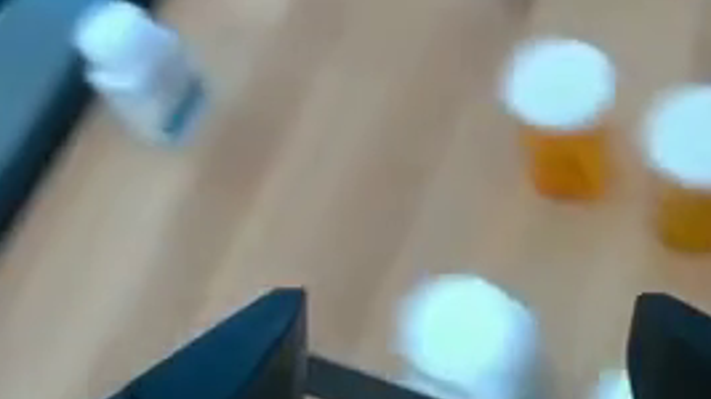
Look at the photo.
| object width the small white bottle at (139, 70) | 0.06 metres |
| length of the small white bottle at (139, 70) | 0.10 metres |
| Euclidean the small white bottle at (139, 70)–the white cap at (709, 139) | 0.31 metres |
